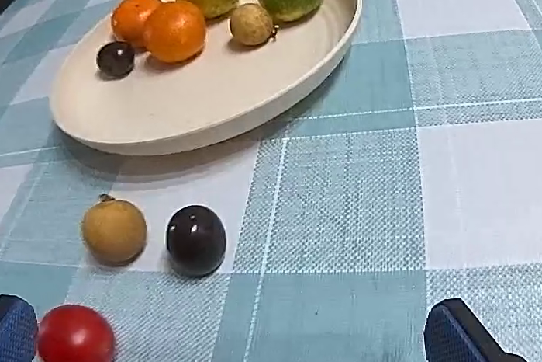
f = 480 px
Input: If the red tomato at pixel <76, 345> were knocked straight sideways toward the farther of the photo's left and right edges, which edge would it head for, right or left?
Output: Right
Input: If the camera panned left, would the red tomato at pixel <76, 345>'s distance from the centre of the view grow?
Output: No
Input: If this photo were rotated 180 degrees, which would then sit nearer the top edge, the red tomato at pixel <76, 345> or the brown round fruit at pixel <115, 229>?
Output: The red tomato
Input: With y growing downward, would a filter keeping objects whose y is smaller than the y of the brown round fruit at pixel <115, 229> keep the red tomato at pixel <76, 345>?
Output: No
